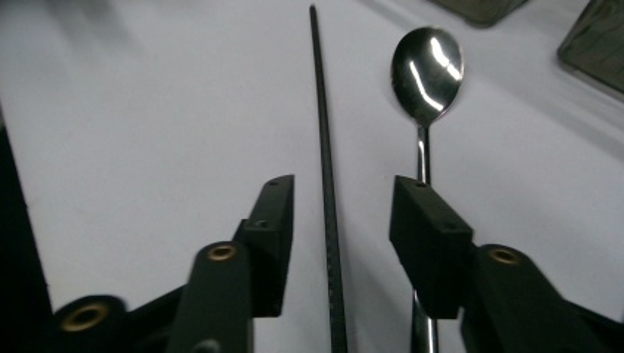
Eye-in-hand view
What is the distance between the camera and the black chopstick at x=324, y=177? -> 0.15 metres
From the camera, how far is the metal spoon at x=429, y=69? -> 0.16 metres
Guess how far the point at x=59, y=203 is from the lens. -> 0.17 metres
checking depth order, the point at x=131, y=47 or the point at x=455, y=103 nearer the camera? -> the point at x=455, y=103
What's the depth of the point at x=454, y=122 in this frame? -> 0.16 metres
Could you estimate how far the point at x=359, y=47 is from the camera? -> 0.19 metres
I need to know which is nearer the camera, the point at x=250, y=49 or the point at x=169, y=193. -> the point at x=169, y=193
